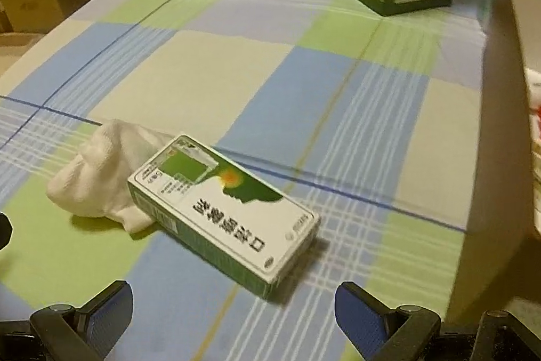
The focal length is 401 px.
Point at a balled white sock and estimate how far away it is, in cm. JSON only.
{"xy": [99, 173], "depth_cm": 25.8}
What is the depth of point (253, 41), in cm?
42.0
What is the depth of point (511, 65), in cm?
20.1
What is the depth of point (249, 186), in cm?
25.1
